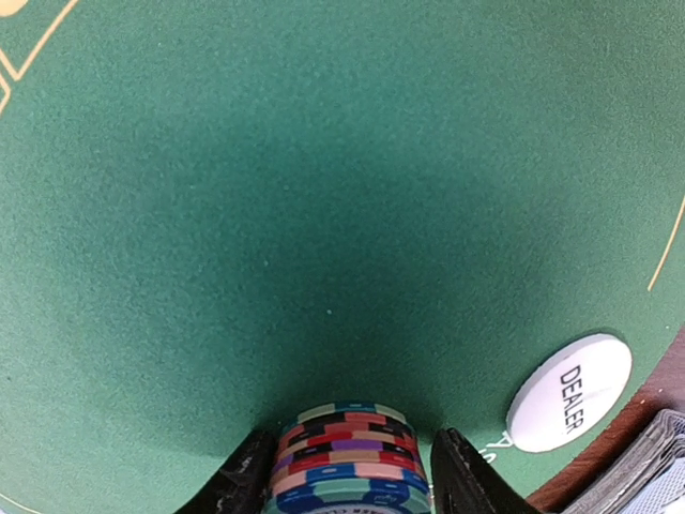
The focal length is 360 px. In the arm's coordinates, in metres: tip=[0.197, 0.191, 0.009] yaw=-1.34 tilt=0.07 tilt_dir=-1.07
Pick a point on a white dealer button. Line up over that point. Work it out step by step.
White dealer button: pixel (567, 391)
Where the gripper would land: (353, 445)
Gap right in the image ≈ 0.065 m
Gap up in the image ≈ 0.011 m
Image right, in the arm's axes = (cos(yaw), sin(yaw)) = (cos(-1.34), sin(-1.34)) = (0.229, -0.973)
Image up, in the arm's axes = (-sin(yaw), cos(yaw)) = (0.973, 0.229)
Move = gap right × image right + gap up × image up = 0.065 × (0.229, -0.973) + 0.011 × (0.973, 0.229) = (0.026, -0.061) m
Goal = tip + move = (0.197, 0.191) + (0.026, -0.061) = (0.223, 0.130) m
Distance to move = √(0.026² + (-0.061)²) = 0.066 m
Already lined up (within 0.02 m)? 0.066 ≥ 0.02, so no
